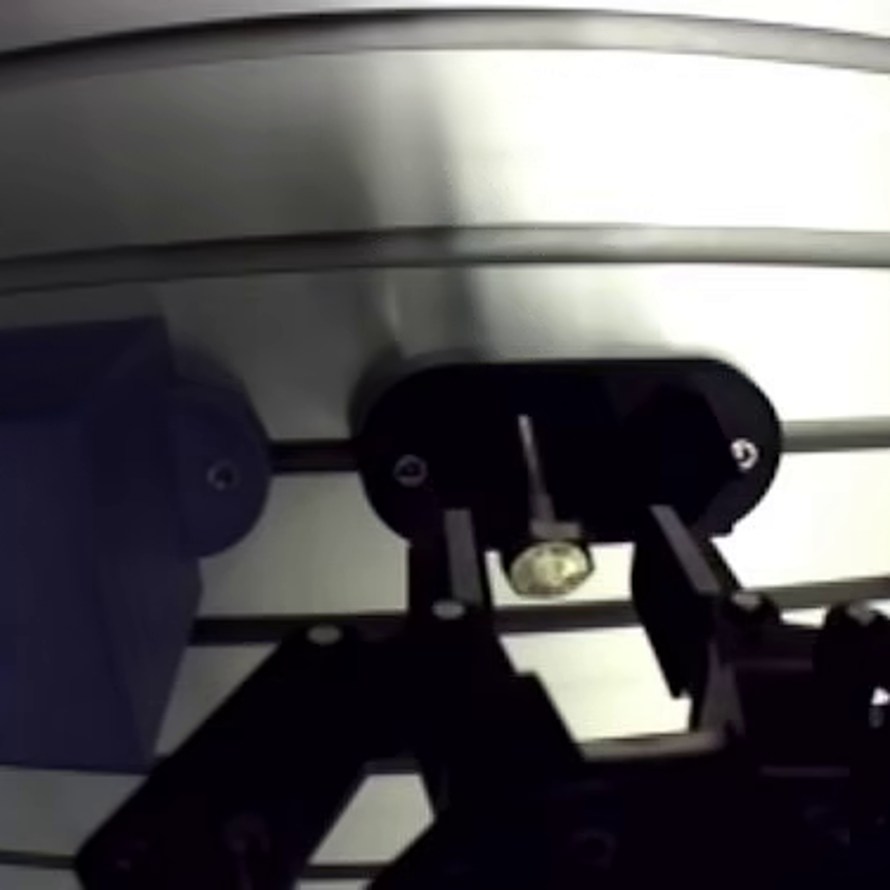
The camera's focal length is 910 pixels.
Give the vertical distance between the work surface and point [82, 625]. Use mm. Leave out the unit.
70
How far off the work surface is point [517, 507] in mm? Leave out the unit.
24
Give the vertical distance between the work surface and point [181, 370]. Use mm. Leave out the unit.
0
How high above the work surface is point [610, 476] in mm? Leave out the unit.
22
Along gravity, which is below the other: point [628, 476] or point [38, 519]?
point [628, 476]
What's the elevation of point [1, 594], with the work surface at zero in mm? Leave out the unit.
70
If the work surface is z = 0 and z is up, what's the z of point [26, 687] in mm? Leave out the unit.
70
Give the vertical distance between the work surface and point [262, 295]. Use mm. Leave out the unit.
0
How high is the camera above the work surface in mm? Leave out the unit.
204
